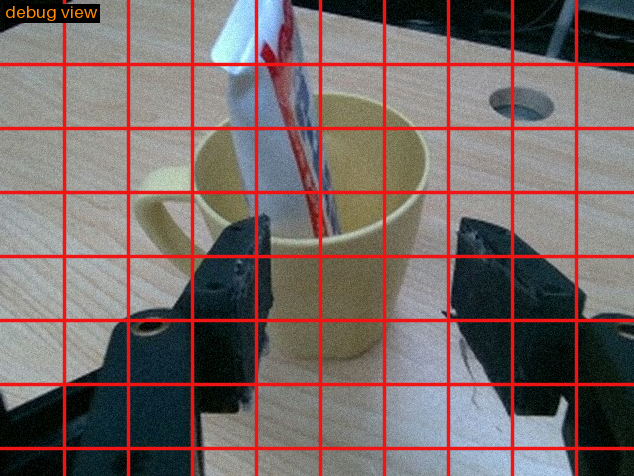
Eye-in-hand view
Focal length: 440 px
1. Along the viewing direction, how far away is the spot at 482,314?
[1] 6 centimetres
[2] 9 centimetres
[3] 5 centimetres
2
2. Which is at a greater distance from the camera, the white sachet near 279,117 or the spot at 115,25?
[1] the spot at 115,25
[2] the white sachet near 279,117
1
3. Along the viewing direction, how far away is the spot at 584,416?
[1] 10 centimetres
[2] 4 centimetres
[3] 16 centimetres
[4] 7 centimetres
4
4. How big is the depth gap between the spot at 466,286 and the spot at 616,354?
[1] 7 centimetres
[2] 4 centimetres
2
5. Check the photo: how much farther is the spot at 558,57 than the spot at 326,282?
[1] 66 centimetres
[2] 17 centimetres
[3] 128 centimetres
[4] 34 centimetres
3
